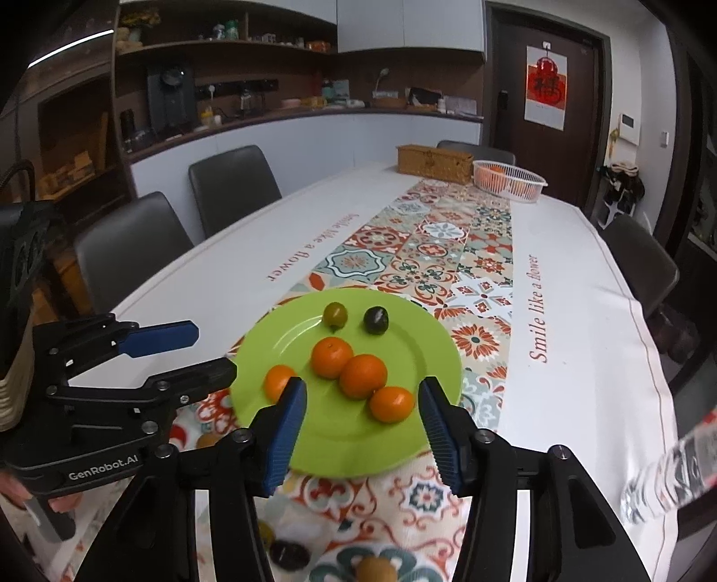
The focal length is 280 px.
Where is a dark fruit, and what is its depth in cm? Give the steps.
Pixel: (377, 316)
Edges: (376, 306), (376, 334)
Apparent span = 334 - 306 = 28 px
Physical span: about 2.9 cm
Depth = focal length * physical span / apparent span = 280 * 2.9 / 28 = 29.0 cm
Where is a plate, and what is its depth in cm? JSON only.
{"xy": [342, 441], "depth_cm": 20.2}
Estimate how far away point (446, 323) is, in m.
0.315
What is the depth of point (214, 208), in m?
0.878
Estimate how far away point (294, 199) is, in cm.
68.3
